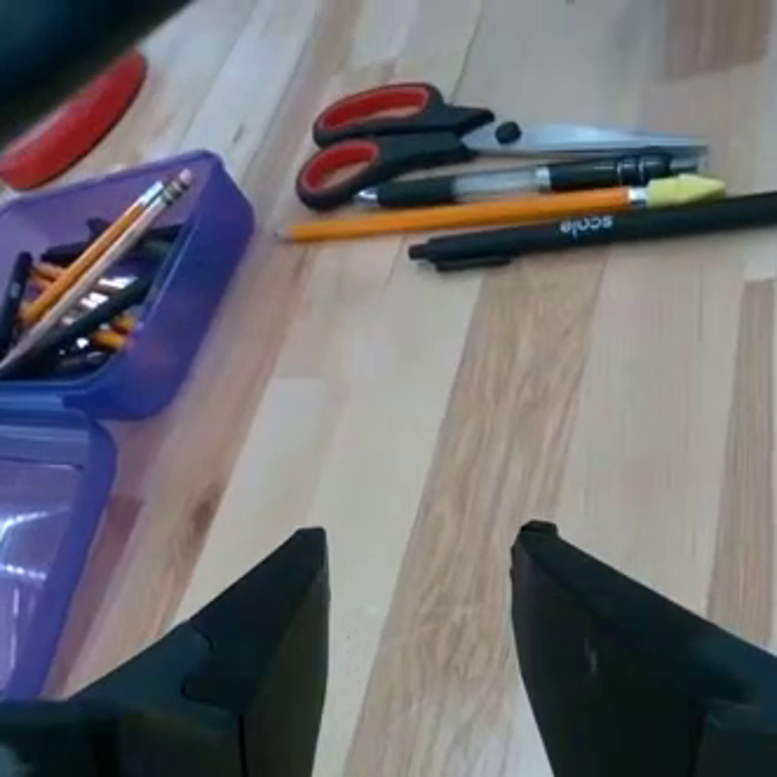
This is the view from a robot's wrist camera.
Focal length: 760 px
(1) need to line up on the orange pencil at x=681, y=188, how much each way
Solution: 99 mm to the right, then 45 mm up
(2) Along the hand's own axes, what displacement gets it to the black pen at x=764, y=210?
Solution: 117 mm to the right, then 40 mm up, then 147 mm forward
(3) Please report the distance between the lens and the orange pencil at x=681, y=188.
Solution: 252 mm
